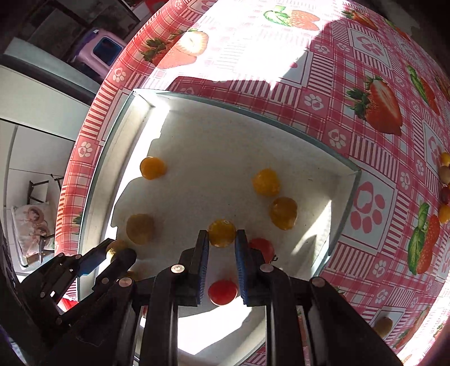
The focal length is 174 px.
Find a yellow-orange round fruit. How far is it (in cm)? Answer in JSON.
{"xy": [222, 233], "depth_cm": 11.6}
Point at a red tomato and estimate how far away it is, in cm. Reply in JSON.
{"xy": [222, 292], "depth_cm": 12.0}
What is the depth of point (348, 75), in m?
0.118
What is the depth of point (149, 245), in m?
0.153
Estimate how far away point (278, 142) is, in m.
0.123
